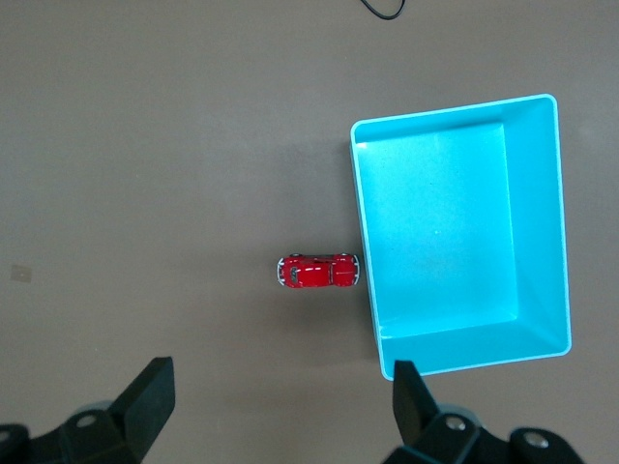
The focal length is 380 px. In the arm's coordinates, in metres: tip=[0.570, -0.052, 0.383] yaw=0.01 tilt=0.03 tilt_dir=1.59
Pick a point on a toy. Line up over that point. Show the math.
Toy: at (300, 271)
Going straight down, the gripper lands at: (302, 251)
Error right in the image ~ -0.002 m
Error up in the image ~ -0.022 m
Image right, in the arm's axes = (cos(yaw), sin(yaw)) = (cos(0.01), sin(0.01)) = (1.000, 0.010)
Image up, in the arm's axes = (-sin(yaw), cos(yaw)) = (-0.010, 1.000)
Move = error right * image right + error up * image up = -0.002 * (1.000, 0.010) + (-0.022) * (-0.010, 1.000) = (-0.002, -0.022) m
New position = tip + move = (0.570, -0.052) + (-0.002, -0.022) = (0.568, -0.074) m
Length of the move = sqrt((-0.002)**2 + (-0.022)**2) = 0.022 m
Already lined up (within 0.02 m)? 0.022 >= 0.02, so no
